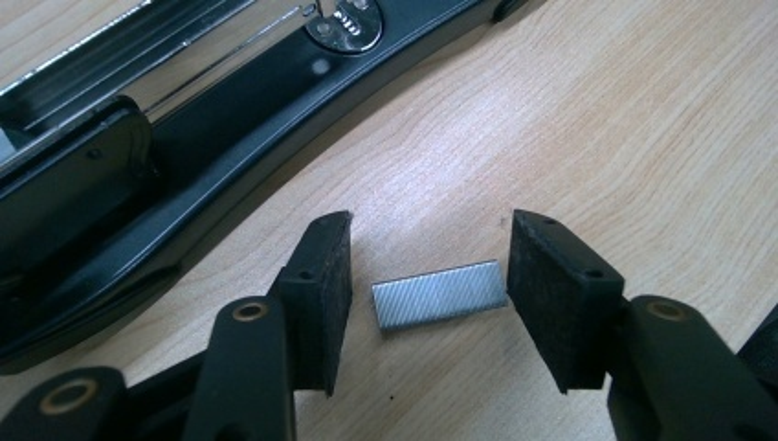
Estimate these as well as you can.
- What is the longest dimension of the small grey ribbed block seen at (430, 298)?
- Looks like 3.7 centimeters.
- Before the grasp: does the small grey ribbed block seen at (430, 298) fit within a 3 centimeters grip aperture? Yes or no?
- yes
